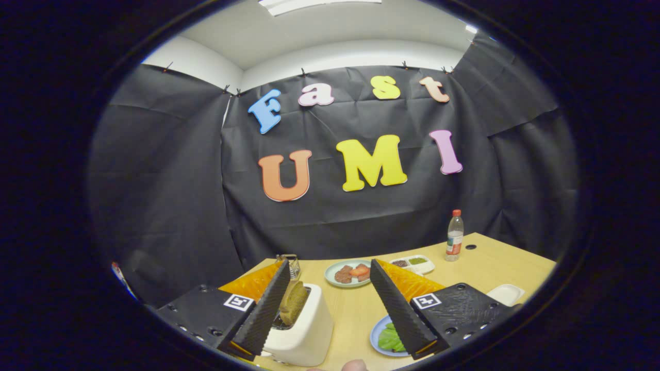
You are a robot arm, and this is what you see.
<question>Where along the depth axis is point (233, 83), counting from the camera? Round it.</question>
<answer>The depth is 0.95 m.</answer>
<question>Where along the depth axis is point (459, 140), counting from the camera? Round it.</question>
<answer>The depth is 0.80 m.</answer>
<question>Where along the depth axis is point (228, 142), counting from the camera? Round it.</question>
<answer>The depth is 0.87 m.</answer>
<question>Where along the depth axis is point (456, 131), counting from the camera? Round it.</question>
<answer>The depth is 0.80 m.</answer>
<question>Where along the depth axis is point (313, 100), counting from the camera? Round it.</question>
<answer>The depth is 0.93 m.</answer>
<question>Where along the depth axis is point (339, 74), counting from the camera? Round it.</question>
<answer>The depth is 0.92 m.</answer>
